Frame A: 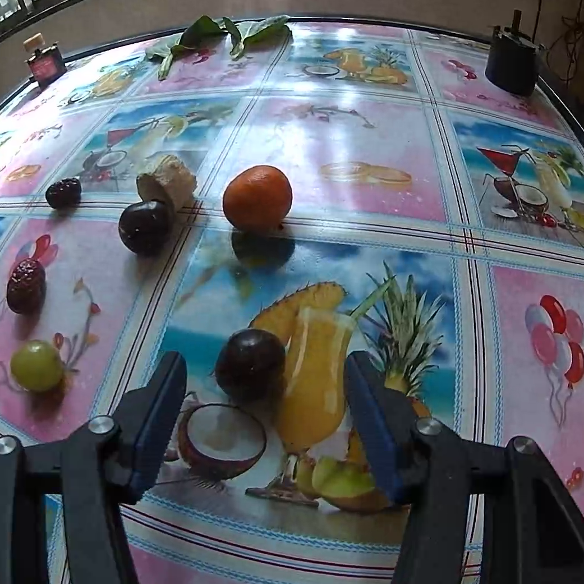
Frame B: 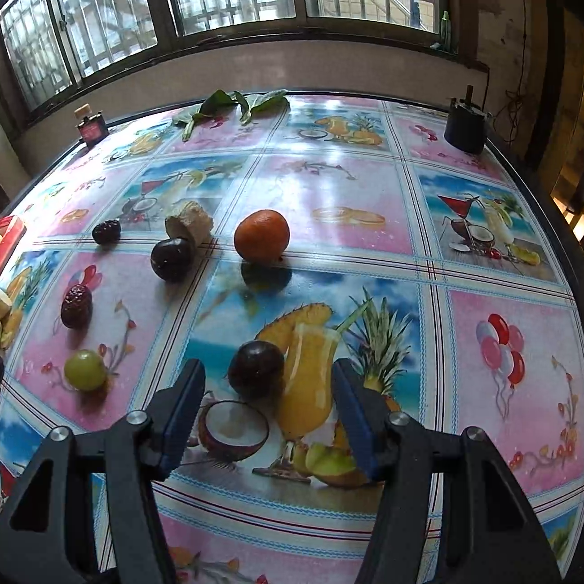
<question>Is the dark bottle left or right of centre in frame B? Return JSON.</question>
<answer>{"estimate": "left"}</answer>
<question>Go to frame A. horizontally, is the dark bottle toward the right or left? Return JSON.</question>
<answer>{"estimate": "left"}</answer>
